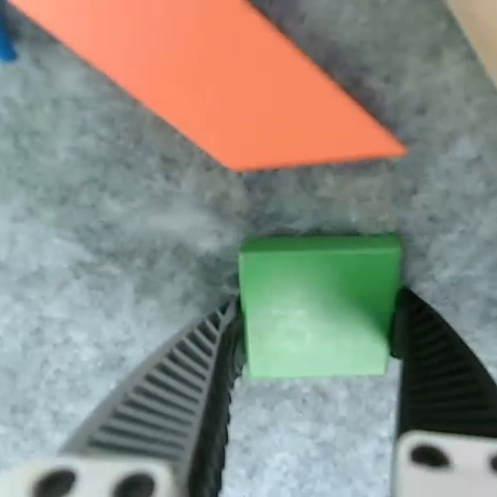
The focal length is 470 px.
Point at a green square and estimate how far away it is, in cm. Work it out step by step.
Position in the image: (318, 294)
Edge pixels: (242, 308), (393, 305)
Apparent size = √((393 − 242)² + (308 − 305)²) = 151 px
True size ≈ 3.6 cm
Distance from the camera = focal length × true size ÷ apparent size = 470 × 3.6 ÷ 151 = 11.2 cm
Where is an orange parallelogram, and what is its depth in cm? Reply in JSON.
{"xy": [205, 62], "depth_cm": 8.2}
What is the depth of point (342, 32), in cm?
9.0
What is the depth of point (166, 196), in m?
0.102
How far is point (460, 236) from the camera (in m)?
0.112
